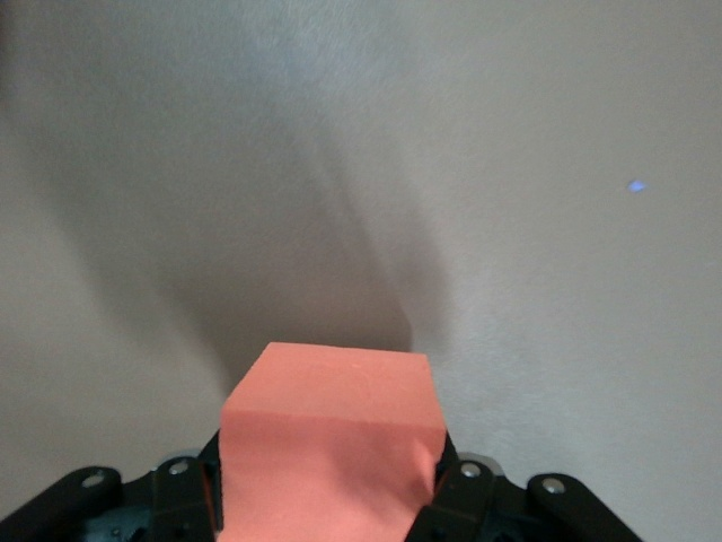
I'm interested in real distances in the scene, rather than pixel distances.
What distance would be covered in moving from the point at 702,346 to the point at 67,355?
0.271 m

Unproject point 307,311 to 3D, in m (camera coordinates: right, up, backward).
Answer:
(-0.024, -0.015, -0.183)

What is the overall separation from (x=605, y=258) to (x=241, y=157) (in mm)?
152

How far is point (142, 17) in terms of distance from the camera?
0.542 feet

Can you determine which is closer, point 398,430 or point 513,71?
point 398,430

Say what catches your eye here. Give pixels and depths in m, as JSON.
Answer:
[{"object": "orange block", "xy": [328, 453], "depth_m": 0.115}]

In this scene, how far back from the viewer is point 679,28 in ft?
0.534

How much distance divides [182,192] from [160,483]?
11.2 cm

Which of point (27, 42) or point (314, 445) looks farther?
point (27, 42)

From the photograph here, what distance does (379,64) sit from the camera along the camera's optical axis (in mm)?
167

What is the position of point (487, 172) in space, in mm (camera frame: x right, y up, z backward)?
(49, 41, -173)

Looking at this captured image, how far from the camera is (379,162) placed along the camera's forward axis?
17.3cm

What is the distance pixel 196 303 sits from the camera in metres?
0.183

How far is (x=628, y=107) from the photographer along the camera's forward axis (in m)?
0.168

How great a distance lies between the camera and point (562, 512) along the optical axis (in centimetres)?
9.6

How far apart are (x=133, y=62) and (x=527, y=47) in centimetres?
15.1

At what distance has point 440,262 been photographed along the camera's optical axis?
0.587 feet

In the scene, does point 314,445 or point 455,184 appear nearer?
point 314,445
